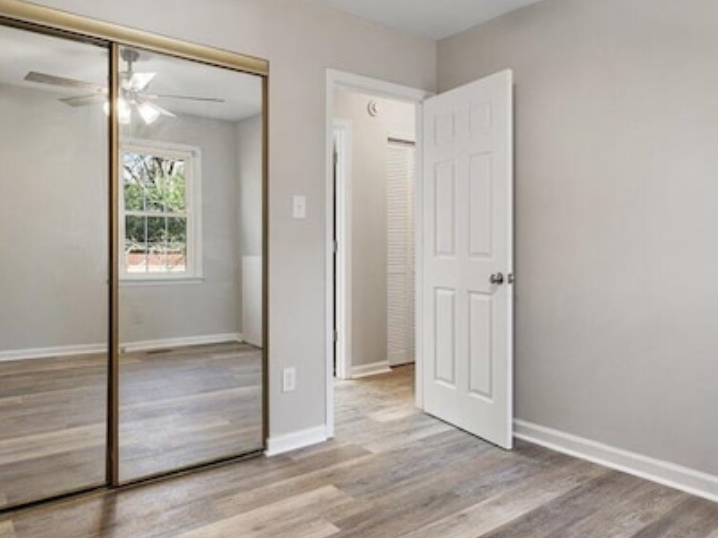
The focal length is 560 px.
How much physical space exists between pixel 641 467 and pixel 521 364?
799 millimetres

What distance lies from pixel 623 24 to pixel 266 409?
271 centimetres

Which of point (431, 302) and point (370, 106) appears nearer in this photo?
point (431, 302)

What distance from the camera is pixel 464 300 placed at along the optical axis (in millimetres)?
3363

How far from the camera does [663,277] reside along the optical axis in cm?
266

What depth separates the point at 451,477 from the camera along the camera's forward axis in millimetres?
2740

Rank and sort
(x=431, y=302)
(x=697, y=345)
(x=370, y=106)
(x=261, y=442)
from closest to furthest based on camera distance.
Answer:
(x=697, y=345) → (x=261, y=442) → (x=431, y=302) → (x=370, y=106)

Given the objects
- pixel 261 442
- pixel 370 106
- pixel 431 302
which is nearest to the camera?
pixel 261 442

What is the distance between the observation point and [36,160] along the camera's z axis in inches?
93.8

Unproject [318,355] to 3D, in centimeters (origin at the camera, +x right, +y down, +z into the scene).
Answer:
(-23, 49, 323)

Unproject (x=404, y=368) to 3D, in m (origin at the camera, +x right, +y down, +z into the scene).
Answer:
(0.40, 0.87, 4.97)

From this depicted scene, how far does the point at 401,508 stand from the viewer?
7.96ft

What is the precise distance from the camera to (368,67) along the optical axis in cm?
337

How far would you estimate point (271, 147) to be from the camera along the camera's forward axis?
117 inches

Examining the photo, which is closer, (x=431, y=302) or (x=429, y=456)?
(x=429, y=456)

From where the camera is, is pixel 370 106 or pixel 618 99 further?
pixel 370 106

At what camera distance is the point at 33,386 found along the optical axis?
2.46 meters

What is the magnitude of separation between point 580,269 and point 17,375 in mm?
2757

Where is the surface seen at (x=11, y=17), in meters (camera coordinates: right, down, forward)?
(-1.41, -1.03, 2.22)

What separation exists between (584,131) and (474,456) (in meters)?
1.82

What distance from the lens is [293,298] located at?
3110mm

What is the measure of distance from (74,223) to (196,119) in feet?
2.53

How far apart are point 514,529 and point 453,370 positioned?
129cm
